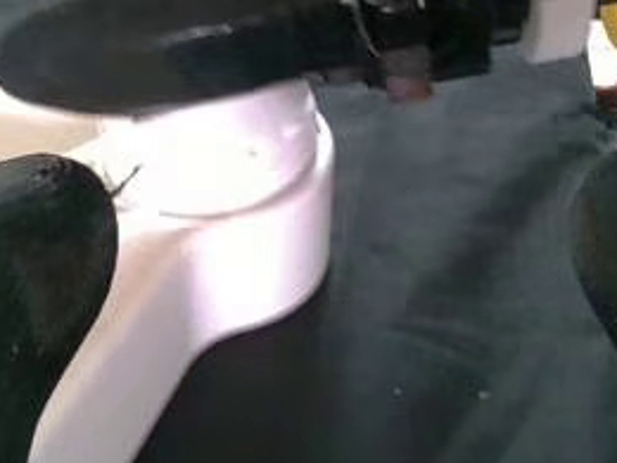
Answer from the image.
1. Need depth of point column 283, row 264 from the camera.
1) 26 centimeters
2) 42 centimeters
1
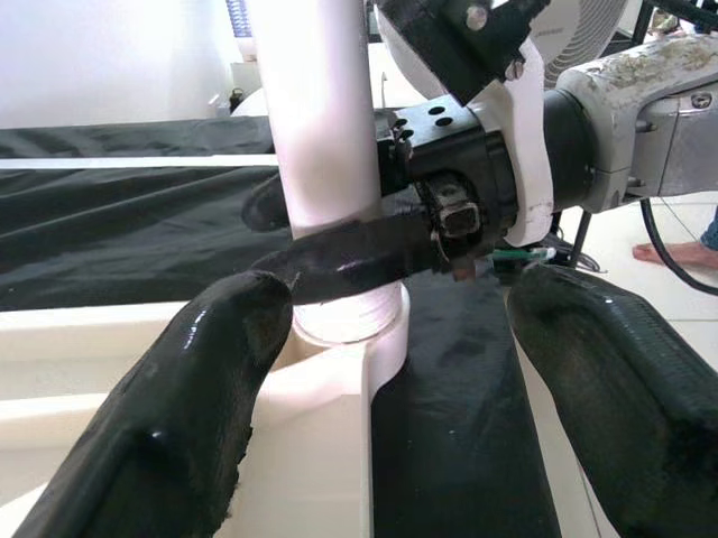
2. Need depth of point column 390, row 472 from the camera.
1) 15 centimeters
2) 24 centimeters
2
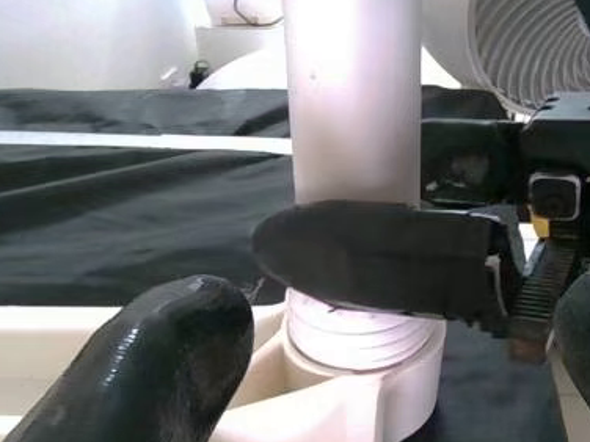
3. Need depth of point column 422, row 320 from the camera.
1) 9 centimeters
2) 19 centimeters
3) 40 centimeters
2
